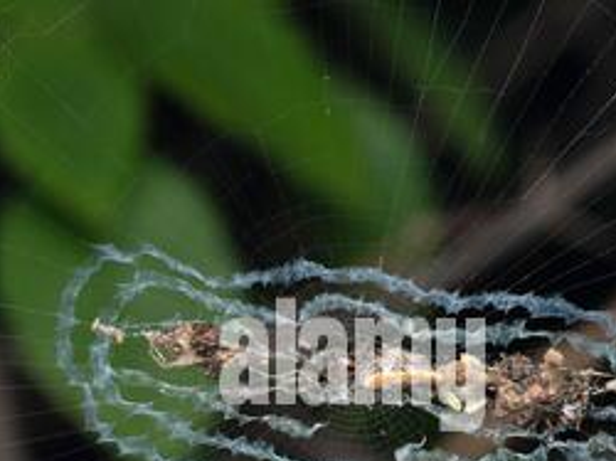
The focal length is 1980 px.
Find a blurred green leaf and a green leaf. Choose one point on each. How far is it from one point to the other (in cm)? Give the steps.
Blurred green leaf: pixel (62, 252), depth ≈ 20.2 cm
Green leaf: pixel (67, 122), depth ≈ 19.6 cm
Difference in the image plane ≈ 1.3 cm
Depth difference = 20.2 - 19.6 = 0.6 cm
Straight-line distance = sqrt(difference in the image plane^2 + depth difference^2) = sqrt(1.3^2 + 0.6^2) = 1.4 cm
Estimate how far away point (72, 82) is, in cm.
20.0
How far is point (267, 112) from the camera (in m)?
0.199
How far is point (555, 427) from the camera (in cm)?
22.8
